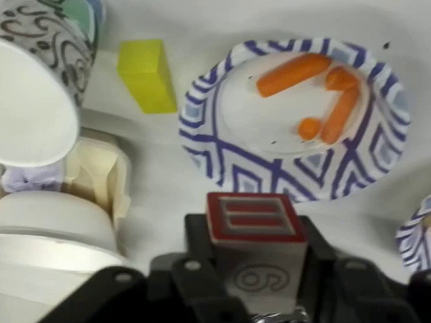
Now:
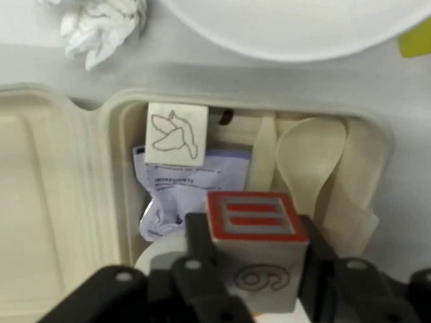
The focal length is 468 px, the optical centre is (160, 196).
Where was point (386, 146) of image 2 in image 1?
[129, 163]
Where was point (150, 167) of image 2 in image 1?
hidden
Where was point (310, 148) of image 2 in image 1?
[98, 151]
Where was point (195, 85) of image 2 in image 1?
hidden
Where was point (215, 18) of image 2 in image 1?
out of view
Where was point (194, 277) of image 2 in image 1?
on the gripper
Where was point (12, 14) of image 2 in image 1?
out of view
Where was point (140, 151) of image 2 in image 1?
out of view
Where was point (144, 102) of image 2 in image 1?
out of view
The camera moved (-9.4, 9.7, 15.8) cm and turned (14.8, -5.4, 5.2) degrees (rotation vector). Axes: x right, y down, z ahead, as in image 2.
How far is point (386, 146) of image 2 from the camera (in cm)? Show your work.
Match in image 1: (129, 163)
Lens distortion: small
With the camera's turn undone = (129, 163) rotated by (-14.8, 5.4, -5.2) degrees = (176, 286)
Parallax in x = 176 - 386 = -210 px
Pixels from centre = 176 - 160 = 16 px
Depth = (focal length · move right - pixels from centre · move ahead) / parallax = (468 · (-9.4) - 16 · 15.8) / (-210) = (-4399.2 - 252.8) / (-210) = -4652 / (-210) = 22.2 cm
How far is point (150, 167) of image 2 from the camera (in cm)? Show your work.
Match in image 1: hidden, so can't triangulate
Depth ≈ 26.3 cm
